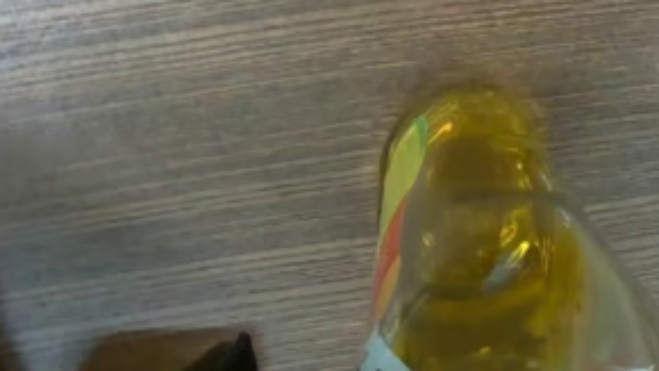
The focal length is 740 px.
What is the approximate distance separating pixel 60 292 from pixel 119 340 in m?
0.021

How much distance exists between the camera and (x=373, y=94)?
0.667 feet

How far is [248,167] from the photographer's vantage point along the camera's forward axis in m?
0.214

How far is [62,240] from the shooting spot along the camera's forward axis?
226 millimetres

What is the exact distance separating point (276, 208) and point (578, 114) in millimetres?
89

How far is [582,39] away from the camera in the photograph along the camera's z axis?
0.192m

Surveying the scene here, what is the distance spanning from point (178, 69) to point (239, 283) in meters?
0.064

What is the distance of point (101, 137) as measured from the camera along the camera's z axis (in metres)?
0.216

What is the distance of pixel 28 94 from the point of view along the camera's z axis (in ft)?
0.703

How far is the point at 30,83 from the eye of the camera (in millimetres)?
213

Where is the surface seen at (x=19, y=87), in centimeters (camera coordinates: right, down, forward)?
(-8.1, -2.7, 21.4)

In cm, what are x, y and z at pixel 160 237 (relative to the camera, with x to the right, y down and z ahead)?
(-4.6, 1.4, 22.3)

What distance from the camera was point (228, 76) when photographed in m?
0.206

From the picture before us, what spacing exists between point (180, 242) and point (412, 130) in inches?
2.92

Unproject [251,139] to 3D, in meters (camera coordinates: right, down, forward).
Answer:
(-0.020, -0.013, 0.211)

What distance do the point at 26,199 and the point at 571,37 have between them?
0.515 ft

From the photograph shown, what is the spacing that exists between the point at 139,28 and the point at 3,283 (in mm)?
84

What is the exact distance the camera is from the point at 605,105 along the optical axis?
19.6 centimetres
